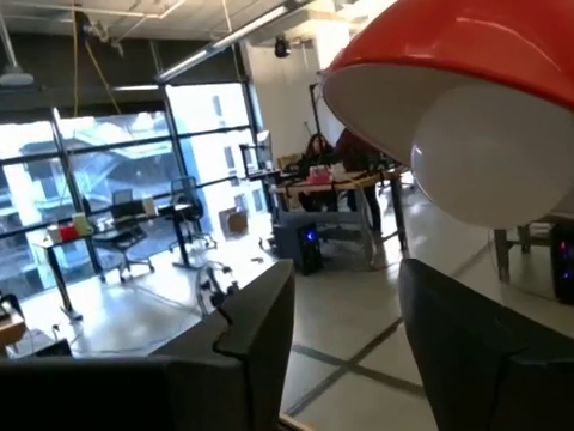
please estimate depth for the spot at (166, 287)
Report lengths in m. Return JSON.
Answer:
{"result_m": 4.15}
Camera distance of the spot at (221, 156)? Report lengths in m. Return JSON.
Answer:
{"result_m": 5.40}
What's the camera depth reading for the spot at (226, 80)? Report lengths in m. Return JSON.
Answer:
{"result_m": 5.43}
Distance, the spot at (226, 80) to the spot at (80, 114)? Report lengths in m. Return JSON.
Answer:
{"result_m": 1.87}
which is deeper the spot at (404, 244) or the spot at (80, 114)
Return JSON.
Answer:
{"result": "spot at (80, 114)"}
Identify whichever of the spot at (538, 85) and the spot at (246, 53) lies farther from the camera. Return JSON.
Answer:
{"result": "spot at (246, 53)"}
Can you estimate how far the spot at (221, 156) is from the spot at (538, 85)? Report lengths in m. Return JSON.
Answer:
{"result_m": 5.45}
